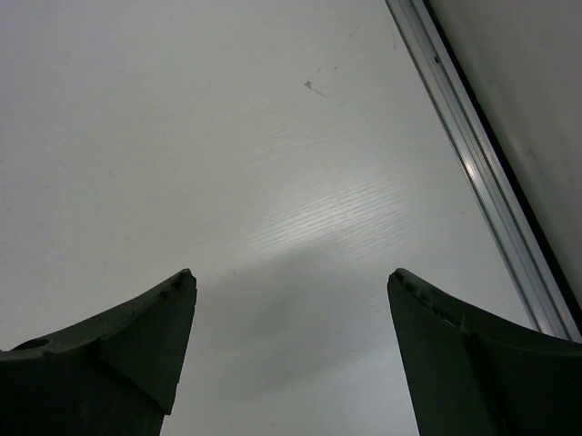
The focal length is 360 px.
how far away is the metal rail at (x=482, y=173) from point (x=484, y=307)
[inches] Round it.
Around 5in.
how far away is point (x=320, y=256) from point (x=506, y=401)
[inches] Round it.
Around 11in.
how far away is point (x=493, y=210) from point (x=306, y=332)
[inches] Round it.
Around 9in.
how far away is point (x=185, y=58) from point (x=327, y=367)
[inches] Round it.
Around 13in.
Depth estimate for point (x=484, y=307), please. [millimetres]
Around 332mm.
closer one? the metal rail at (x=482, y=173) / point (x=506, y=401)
Point (x=506, y=401).
